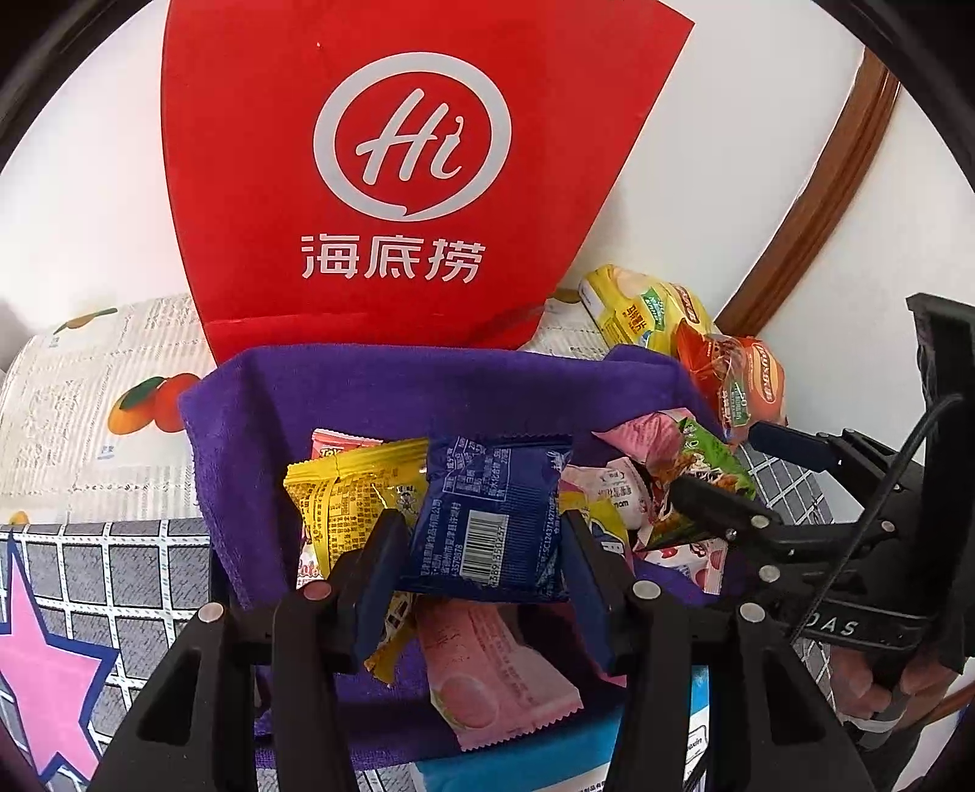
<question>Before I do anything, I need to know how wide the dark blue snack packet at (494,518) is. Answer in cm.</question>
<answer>4 centimeters</answer>
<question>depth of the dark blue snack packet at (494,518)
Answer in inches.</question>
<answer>4 inches</answer>
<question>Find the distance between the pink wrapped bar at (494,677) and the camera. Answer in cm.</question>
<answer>11 centimeters</answer>
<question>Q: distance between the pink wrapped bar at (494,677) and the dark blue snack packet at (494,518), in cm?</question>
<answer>6 centimeters</answer>
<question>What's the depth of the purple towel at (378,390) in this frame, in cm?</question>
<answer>21 centimeters</answer>
